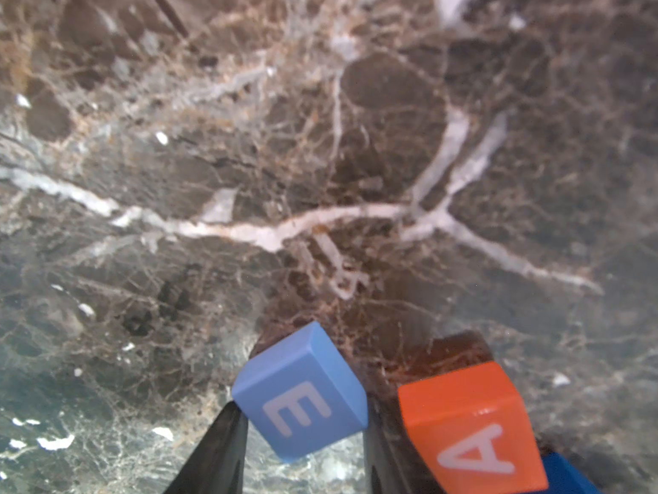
The distance between the lens and the spot at pixel 106,275 is 0.094 m.
The spot at pixel 294,101 is at a depth of 0.076 m.
Relative to the camera, the spot at pixel 157,432 is deeper than the spot at pixel 324,58 by 0.037 m.
The spot at pixel 281,435 has a depth from the camera of 0.082 m.
The actual distance between the spot at pixel 324,58 and the spot at pixel 157,432 is close to 0.139 m.
The z-distance from the camera to the spot at pixel 445,104 is 0.074 m.
The spot at pixel 573,238 has a depth from the camera of 0.080 m.
The vector from the spot at pixel 294,101 to the spot at pixel 106,275 has a length of 0.085 m.
